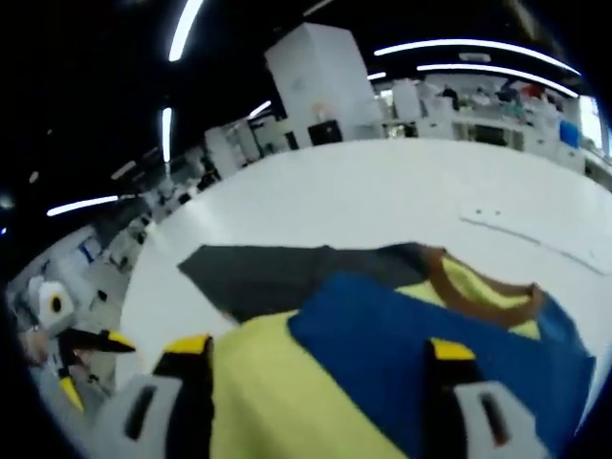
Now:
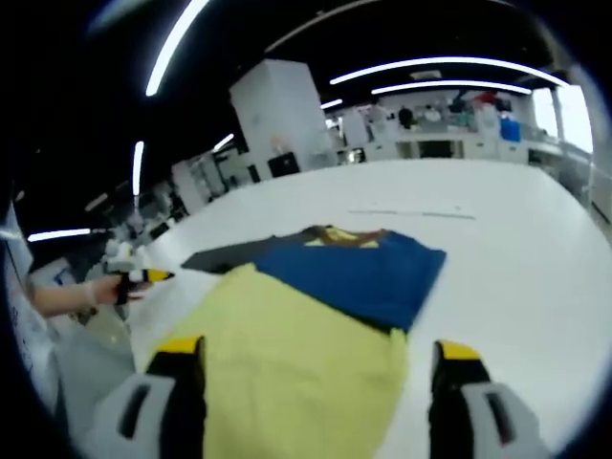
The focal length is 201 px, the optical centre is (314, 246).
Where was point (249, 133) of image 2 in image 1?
[287, 99]
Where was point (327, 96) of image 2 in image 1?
[373, 66]
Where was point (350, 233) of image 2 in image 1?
[488, 284]
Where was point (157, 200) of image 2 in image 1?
[189, 165]
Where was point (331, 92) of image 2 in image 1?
[375, 63]
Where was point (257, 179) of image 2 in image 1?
[295, 146]
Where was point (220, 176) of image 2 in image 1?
[256, 142]
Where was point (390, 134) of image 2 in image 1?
[446, 113]
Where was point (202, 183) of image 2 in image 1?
[236, 148]
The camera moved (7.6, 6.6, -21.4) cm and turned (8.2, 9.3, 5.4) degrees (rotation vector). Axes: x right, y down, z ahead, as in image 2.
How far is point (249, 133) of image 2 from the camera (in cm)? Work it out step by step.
Match in image 1: (287, 99)
Lens distortion: too large to triangulate
Depth by eye: about 278.3 cm
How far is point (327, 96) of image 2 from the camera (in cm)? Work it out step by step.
Match in image 1: (373, 66)
Lens distortion: too large to triangulate
Depth by eye: about 444.4 cm
